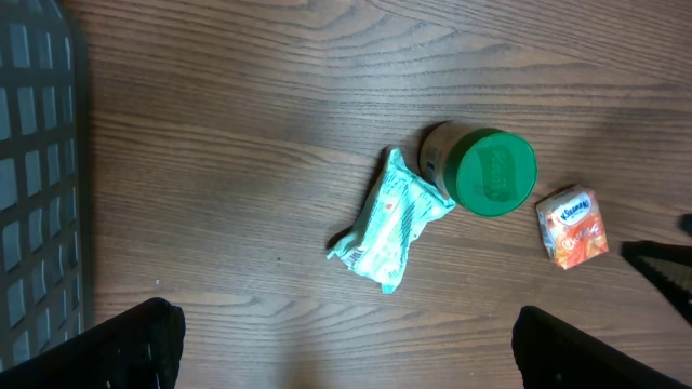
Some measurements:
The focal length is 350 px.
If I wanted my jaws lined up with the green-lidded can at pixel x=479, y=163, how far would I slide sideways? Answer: right 96 millimetres
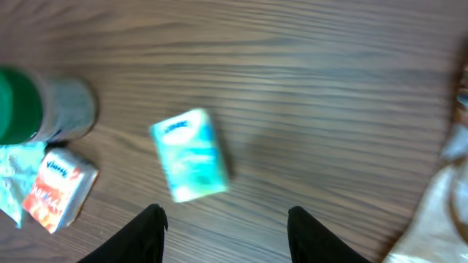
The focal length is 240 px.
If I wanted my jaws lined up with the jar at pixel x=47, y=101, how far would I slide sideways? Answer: left 154 millimetres
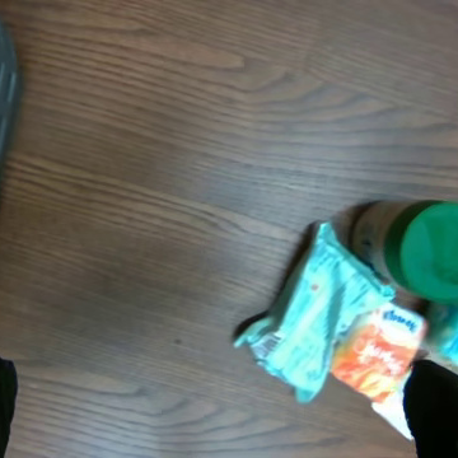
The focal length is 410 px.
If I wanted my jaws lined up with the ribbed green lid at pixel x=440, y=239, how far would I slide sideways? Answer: right 148 millimetres
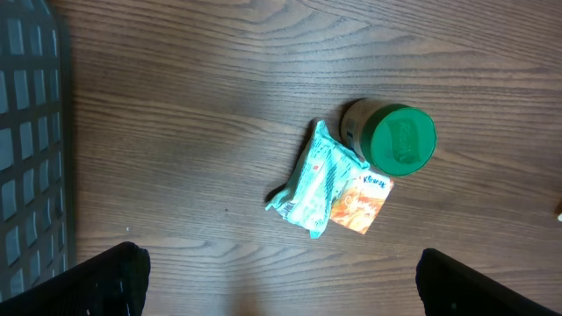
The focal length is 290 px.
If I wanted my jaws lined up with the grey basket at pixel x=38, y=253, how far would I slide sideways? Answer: left 201 millimetres
